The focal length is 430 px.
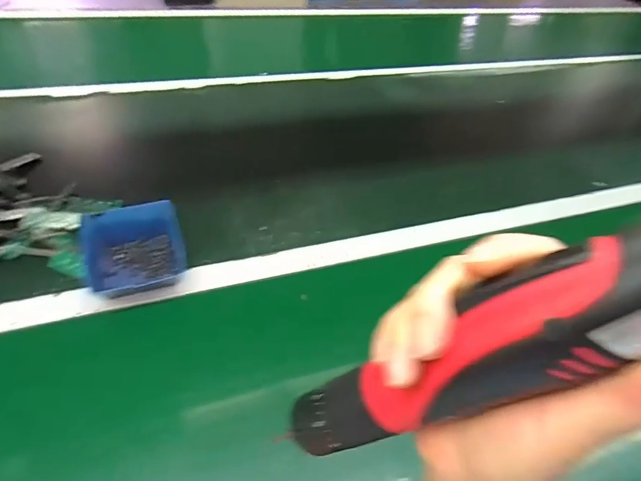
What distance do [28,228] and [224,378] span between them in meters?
0.559

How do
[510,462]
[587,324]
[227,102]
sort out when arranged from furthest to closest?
[227,102]
[510,462]
[587,324]

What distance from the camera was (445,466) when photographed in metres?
0.190

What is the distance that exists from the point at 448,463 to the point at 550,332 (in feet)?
0.285

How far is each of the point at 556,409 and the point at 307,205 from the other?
649 mm

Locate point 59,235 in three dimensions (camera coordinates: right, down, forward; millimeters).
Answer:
(-346, -6, 572)

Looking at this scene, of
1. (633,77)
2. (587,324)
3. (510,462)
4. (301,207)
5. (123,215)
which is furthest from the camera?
(633,77)

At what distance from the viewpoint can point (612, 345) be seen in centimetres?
12.7

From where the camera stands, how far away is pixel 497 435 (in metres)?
0.163

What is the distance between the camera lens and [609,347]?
0.418 ft

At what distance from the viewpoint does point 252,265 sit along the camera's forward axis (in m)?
0.571

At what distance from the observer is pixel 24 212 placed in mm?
576

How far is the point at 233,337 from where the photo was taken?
0.976 meters

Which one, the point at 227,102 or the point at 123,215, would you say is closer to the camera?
the point at 123,215

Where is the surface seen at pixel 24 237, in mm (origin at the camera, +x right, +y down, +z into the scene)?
(-386, -4, 561)

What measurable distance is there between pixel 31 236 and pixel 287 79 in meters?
0.654

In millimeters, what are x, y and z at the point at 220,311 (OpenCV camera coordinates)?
(-225, 160, 971)

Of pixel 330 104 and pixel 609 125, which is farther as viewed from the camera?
pixel 609 125

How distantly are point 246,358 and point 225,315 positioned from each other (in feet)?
0.368

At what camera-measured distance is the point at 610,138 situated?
5.381 ft

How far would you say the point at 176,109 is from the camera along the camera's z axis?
93.7 centimetres

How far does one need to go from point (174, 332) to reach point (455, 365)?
889mm

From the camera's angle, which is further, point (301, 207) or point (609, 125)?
point (609, 125)
